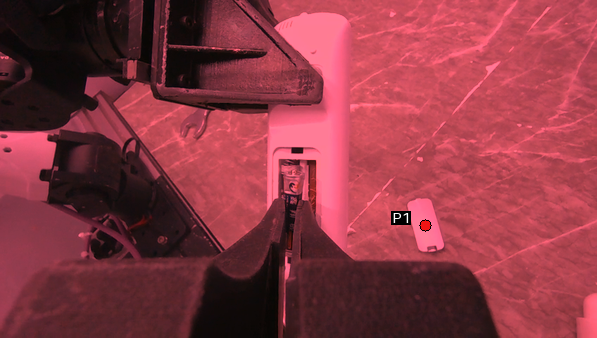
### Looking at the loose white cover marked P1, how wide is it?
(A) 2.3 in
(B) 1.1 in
B

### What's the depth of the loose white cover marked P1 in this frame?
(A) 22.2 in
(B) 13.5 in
B

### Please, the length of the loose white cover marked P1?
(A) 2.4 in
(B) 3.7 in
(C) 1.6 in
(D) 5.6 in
A

